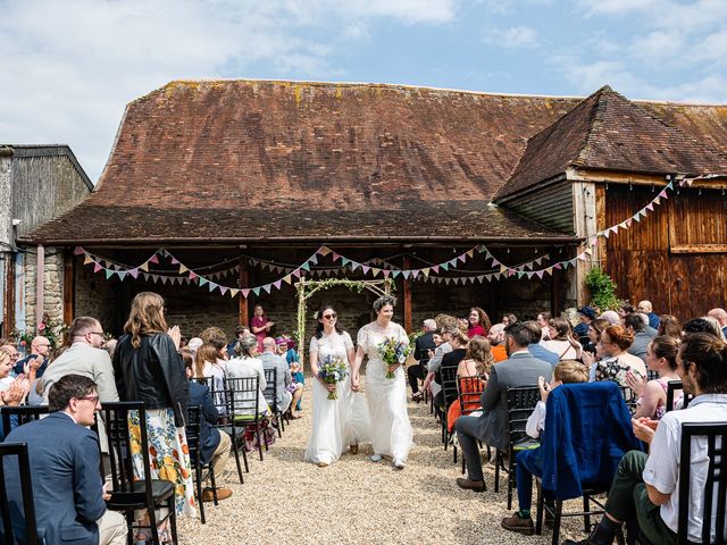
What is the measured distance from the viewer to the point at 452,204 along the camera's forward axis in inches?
587

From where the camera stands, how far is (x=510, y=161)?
1686cm

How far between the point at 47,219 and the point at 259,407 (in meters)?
9.39

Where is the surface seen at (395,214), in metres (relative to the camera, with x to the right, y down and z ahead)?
(0.75, -1.35, 14.16)

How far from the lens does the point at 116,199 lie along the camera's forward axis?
14211 millimetres

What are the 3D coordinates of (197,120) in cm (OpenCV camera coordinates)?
(-471, -429, 1733)

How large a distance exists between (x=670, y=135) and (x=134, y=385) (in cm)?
1440

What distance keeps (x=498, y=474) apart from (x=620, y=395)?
161 cm

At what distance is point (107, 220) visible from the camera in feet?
42.3

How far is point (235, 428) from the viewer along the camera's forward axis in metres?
5.75

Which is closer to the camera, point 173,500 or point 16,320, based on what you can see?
point 173,500

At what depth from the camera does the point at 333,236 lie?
12461 mm

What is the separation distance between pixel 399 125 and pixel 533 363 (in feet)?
46.1

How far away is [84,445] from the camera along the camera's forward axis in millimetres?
2803

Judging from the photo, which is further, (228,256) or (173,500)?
(228,256)

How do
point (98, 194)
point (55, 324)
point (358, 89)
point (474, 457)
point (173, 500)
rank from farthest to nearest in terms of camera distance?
point (358, 89) > point (98, 194) > point (55, 324) > point (474, 457) > point (173, 500)

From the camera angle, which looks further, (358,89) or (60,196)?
(358,89)

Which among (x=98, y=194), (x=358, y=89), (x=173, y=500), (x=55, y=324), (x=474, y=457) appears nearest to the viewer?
(x=173, y=500)

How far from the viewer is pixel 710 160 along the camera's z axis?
13859 mm

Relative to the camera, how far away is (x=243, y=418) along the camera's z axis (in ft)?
20.1

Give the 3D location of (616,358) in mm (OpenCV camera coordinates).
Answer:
(1866, 633, 4523)

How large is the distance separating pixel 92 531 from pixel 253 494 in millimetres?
2470

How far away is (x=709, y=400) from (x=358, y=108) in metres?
16.8
